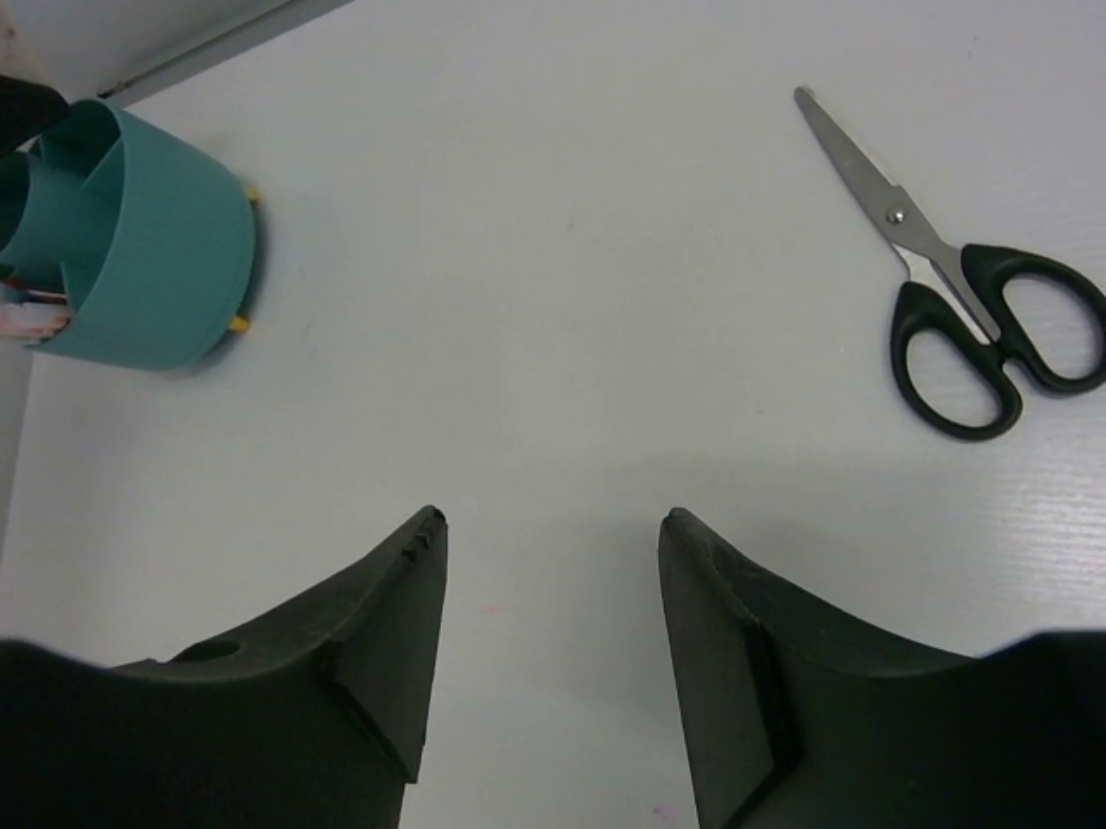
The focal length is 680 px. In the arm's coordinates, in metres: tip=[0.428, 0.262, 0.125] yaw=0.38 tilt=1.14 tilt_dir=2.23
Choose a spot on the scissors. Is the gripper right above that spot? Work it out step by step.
Scissors: at (961, 306)
Going straight down, the gripper lands at: (734, 544)
Gap right in the picture ≈ 0.086 m
Gap up in the picture ≈ 0.078 m
Picture right, in the arm's axes = (cos(yaw), sin(yaw)) = (cos(0.38), sin(0.38)) = (0.929, 0.371)
Picture up, in the arm's axes = (-sin(yaw), cos(yaw)) = (-0.371, 0.929)
Move = gap right × picture right + gap up × picture up = 0.086 × (0.929, 0.371) + 0.078 × (-0.371, 0.929) = (0.051, 0.104) m
New position = tip + move = (0.428, 0.262) + (0.051, 0.104) = (0.479, 0.366) m
Length of the move = √(0.051² + 0.104²) = 0.116 m
Lined up (within 0.02 m)? 0.116 ≥ 0.02, so no
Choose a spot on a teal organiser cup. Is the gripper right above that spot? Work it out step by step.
Teal organiser cup: at (125, 220)
Going straight down, the gripper lands at: (734, 544)
Gap right in the picture ≈ -0.273 m
Gap up in the picture ≈ 0.167 m
Picture right, in the arm's axes = (cos(yaw), sin(yaw)) = (cos(0.38), sin(0.38)) = (0.929, 0.371)
Picture up, in the arm's axes = (-sin(yaw), cos(yaw)) = (-0.371, 0.929)
Move = gap right × picture right + gap up × picture up = -0.273 × (0.929, 0.371) + 0.167 × (-0.371, 0.929) = (-0.316, 0.054) m
New position = tip + move = (0.428, 0.262) + (-0.316, 0.054) = (0.112, 0.316) m
Length of the move = √((-0.316)² + 0.054²) = 0.321 m
Lined up (within 0.02 m)? 0.321 ≥ 0.02, so no
